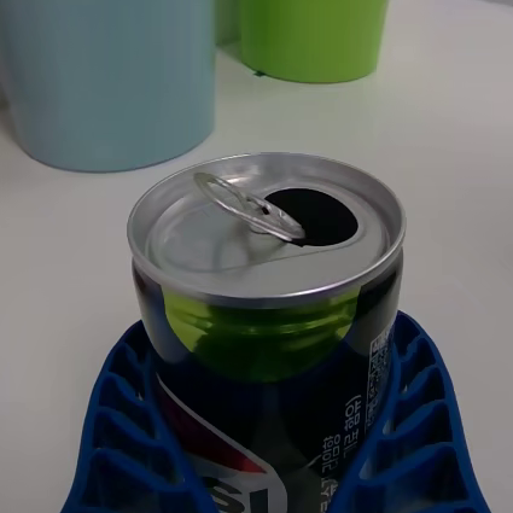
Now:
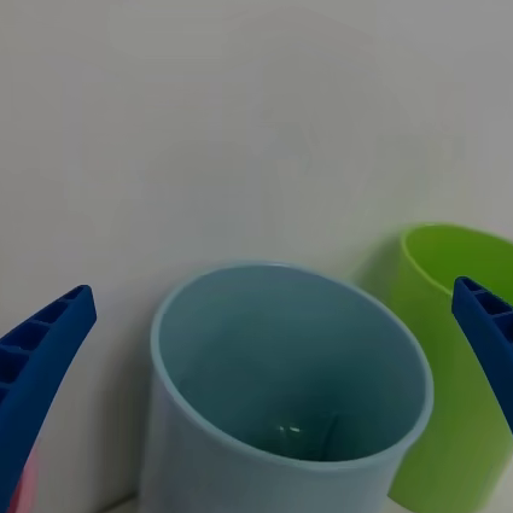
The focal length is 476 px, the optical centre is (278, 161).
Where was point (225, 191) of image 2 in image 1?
out of view
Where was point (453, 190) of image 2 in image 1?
out of view
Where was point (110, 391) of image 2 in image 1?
out of view
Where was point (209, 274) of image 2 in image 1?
out of view
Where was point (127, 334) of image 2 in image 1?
out of view
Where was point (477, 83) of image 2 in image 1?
out of view
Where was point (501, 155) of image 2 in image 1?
out of view
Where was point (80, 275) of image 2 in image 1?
out of view
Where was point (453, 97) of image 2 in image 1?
out of view
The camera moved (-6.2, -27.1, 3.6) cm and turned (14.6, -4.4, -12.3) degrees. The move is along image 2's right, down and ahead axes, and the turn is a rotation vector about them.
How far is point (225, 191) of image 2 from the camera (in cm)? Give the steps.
Same point in image 1: out of view, so can't triangulate
Depth ≈ 32.8 cm
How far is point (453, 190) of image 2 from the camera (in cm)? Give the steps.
Same point in image 1: out of view, so can't triangulate
Depth ≈ 50.9 cm
